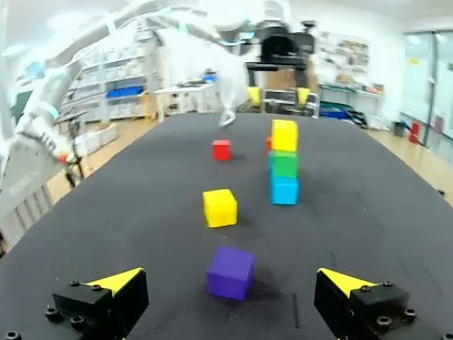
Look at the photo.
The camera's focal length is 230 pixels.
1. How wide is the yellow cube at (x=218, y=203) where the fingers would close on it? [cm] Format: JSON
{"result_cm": 3.4}
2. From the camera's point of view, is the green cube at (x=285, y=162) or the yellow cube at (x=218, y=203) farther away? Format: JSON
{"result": "green cube"}
